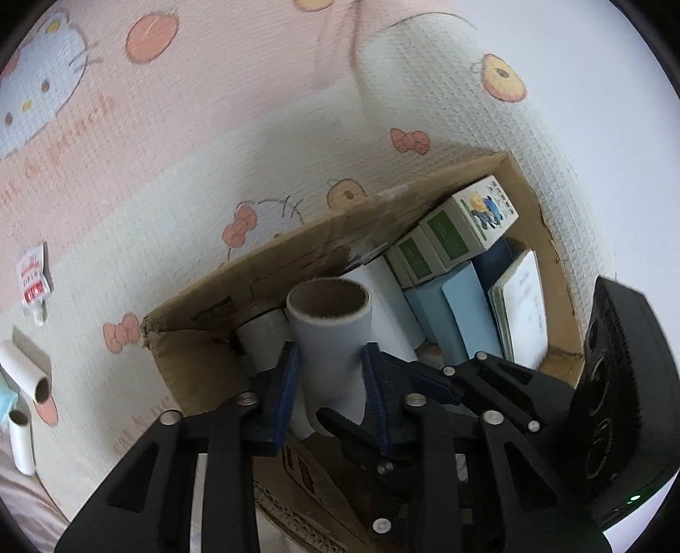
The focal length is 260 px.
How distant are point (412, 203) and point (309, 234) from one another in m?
0.081

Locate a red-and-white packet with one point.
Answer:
(33, 277)

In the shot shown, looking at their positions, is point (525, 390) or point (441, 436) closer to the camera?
point (441, 436)

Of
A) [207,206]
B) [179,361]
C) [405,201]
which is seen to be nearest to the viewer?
[179,361]

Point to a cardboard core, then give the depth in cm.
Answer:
[330,340], 11.7 cm

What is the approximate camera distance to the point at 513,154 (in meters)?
0.187

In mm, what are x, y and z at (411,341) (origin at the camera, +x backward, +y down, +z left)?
(-254, 59, -77)

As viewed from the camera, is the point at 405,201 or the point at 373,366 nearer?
the point at 373,366

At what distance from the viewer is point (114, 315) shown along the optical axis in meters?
0.215

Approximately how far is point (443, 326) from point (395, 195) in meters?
0.134

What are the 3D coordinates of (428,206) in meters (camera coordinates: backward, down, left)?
(-0.190, -0.060, -0.073)

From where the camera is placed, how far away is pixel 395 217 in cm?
15.8

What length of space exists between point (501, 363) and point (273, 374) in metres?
0.136

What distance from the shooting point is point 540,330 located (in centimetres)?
21.4

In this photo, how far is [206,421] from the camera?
75 mm

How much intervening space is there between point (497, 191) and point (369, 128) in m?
0.204

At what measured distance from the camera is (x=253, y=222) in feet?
0.950

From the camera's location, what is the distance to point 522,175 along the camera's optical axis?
0.618 feet

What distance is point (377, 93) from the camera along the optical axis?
0.873 feet
